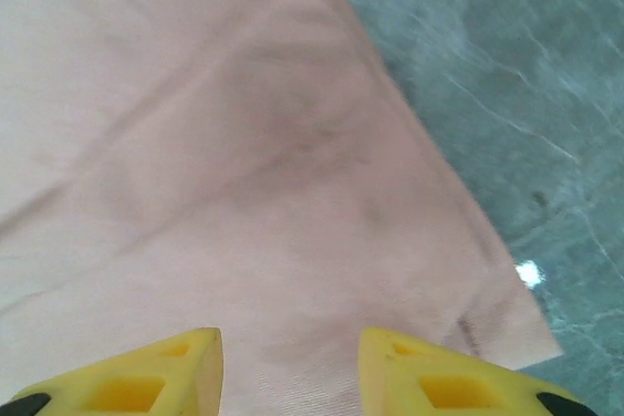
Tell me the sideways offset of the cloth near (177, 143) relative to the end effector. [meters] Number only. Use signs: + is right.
-0.034

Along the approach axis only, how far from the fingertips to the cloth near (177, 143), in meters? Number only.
0.055

